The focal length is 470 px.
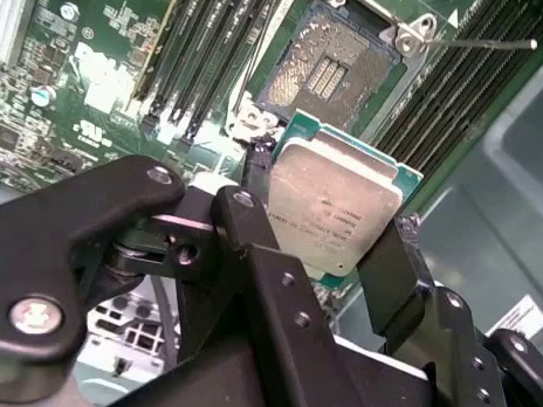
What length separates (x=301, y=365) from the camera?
6.8cm

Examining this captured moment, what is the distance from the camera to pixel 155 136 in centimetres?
25.4

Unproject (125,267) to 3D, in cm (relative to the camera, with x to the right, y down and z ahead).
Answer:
(-3.2, 1.4, 10.2)

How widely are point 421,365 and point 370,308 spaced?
4.2cm

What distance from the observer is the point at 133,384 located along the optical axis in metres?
0.229

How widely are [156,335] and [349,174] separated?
8.74 inches

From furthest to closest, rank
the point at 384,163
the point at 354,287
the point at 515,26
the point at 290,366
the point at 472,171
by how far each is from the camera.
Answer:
the point at 354,287 > the point at 472,171 > the point at 515,26 > the point at 384,163 > the point at 290,366

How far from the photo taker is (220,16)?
223mm

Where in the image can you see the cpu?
(332, 202)

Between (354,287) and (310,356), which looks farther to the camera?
(354,287)

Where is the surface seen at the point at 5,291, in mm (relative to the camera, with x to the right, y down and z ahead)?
(-36, 12, 63)

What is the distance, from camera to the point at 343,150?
14.5cm

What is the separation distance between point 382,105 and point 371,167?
0.107m

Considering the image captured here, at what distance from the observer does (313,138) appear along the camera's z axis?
5.65 inches

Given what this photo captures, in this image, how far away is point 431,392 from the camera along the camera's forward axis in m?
0.089

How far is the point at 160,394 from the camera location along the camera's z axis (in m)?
0.062

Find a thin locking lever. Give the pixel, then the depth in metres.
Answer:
(513,45), 0.166 metres

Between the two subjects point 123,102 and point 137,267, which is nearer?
point 137,267

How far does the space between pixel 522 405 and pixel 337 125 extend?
0.564 feet
